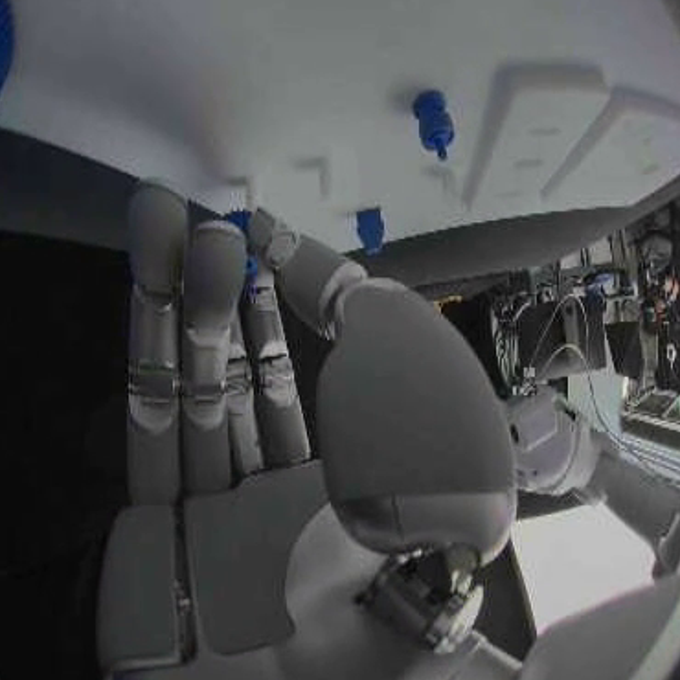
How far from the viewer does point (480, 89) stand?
0.234ft

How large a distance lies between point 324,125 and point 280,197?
0.189 ft

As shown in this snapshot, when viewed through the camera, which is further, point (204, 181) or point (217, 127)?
point (204, 181)

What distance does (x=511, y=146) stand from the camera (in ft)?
0.311

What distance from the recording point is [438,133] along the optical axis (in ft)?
0.257

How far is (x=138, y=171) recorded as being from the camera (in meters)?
0.082

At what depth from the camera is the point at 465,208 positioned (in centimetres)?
17.9

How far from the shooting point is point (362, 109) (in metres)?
0.083

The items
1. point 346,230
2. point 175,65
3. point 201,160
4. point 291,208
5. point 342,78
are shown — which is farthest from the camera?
point 346,230

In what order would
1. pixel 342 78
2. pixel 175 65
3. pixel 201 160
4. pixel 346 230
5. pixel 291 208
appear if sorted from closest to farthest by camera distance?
pixel 175 65
pixel 342 78
pixel 201 160
pixel 291 208
pixel 346 230

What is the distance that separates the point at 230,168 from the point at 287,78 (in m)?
0.053

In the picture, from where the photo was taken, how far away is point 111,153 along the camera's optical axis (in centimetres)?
6.4

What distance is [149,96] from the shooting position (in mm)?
52

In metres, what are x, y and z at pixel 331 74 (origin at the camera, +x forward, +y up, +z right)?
(0.066, 0.073, -0.001)

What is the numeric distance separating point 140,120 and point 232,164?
48 mm

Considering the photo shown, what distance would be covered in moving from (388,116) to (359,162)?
0.032 metres

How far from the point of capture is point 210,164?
0.315 ft

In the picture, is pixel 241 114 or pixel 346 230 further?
pixel 346 230

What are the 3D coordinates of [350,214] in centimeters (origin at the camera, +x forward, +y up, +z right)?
(17.7, 7.5, 0.9)

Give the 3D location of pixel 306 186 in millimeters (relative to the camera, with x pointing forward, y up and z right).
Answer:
(133, 72, -19)

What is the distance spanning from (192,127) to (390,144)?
9.1 centimetres

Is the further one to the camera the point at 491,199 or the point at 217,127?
the point at 491,199

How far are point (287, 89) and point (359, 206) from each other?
0.105m
